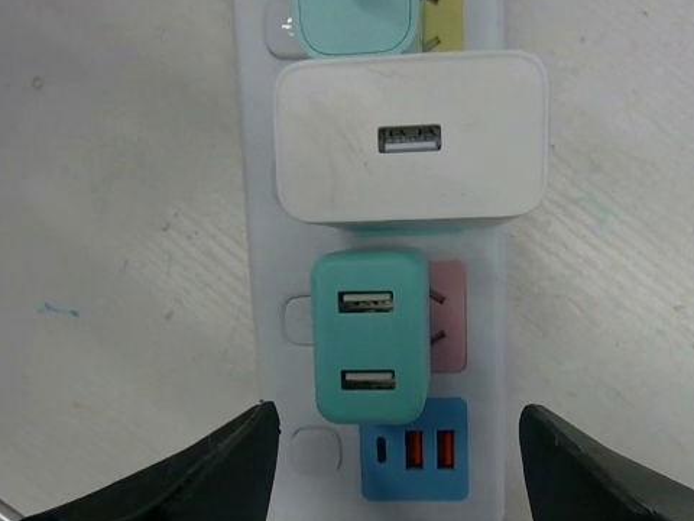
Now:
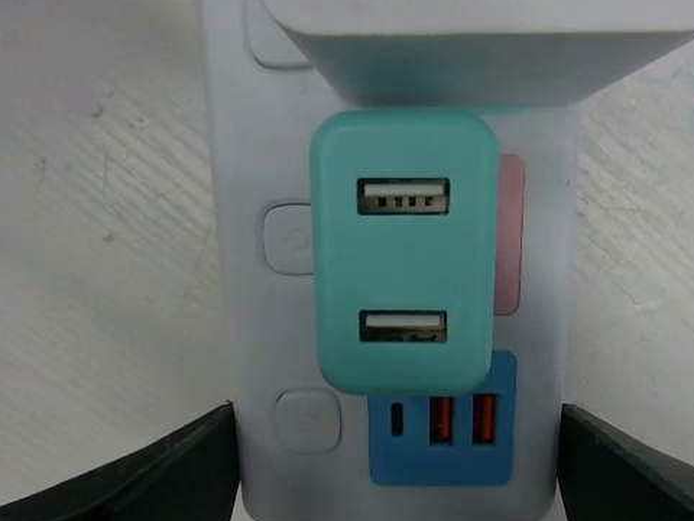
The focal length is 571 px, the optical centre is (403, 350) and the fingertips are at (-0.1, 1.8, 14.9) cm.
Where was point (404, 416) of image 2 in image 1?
[386, 447]
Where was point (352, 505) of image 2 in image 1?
[349, 516]
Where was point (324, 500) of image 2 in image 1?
[328, 512]
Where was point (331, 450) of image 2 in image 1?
[333, 473]
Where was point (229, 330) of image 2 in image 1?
[255, 384]
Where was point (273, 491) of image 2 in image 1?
[291, 505]
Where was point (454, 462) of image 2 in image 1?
[425, 482]
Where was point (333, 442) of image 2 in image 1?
[334, 467]
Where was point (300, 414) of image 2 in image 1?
[310, 446]
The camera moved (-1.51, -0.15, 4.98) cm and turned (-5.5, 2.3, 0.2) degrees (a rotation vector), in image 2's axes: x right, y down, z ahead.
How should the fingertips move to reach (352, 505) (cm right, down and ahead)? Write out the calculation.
Same point in image 1: (349, 516)
Lens distortion: small
Without the rotation = (349, 516) rotated by (5.5, -2.3, -0.2) degrees = (328, 459)
Parallax in y = 459 - 505 = -46 px
Pixels from centre = 459 - 350 = 109 px
Depth = (focal length · move down - pixels from centre · move ahead) / parallax = (571 · (-0.15) - 109 · 4.98) / (-46) = (-85.65 - 542.82) / (-46) = -628.47 / (-46) = 13.7 cm
Right of the camera = (x - centre x) · depth / focal length = (352 - 403) · 13.7 / 571 = -1.2 cm
Down from the camera = (y - centre y) · depth / focal length = (505 - 350) · 13.7 / 571 = 3.7 cm
From the fingertips = (right, down, depth) - fingertips = (-1.2, 3.7, 13.7) - (-0.1, 1.8, 14.9) = (-1.1, 1.9, -1.2) cm
Between the fingers? yes
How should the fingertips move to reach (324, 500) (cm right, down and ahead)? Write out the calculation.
Same point in image 1: (328, 512)
Lens distortion: small
Without the rotation = (328, 512) rotated by (5.5, -2.3, -0.2) degrees = (307, 455)
Parallax in y = 455 - 500 = -45 px
Pixels from centre = 455 - 350 = 105 px
Depth = (focal length · move down - pixels from centre · move ahead) / parallax = (571 · (-0.15) - 105 · 4.98) / (-45) = (-85.65 - 522.9) / (-45) = -608.55 / (-45) = 13.5 cm
Right of the camera = (x - centre x) · depth / focal length = (324 - 403) · 13.5 / 571 = -1.9 cm
Down from the camera = (y - centre y) · depth / focal length = (500 - 350) · 13.5 / 571 = 3.5 cm
From the fingertips = (right, down, depth) - fingertips = (-1.9, 3.5, 13.5) - (-0.1, 1.8, 14.9) = (-1.8, 1.7, -1.4) cm
Between the fingers? yes
